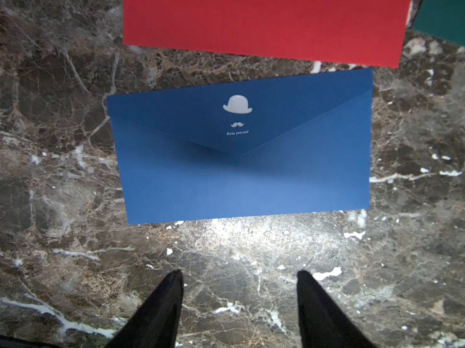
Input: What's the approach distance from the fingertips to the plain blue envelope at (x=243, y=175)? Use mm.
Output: Approx. 90mm
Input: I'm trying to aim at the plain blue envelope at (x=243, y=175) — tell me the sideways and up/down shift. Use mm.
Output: 8mm to the right and 5mm up
